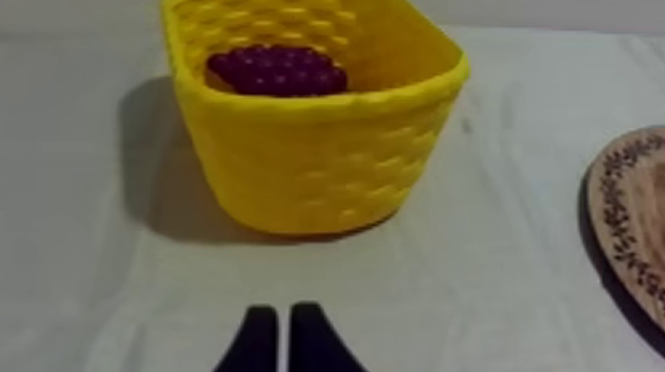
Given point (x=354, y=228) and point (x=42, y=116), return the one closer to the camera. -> point (x=354, y=228)
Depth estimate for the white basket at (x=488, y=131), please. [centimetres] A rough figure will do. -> I'd need a view that shows the white basket, and this one doesn't.
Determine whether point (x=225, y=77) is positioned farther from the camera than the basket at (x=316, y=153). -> yes
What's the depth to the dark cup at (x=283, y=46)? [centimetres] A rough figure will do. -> I can't tell, because I don't see any dark cup.
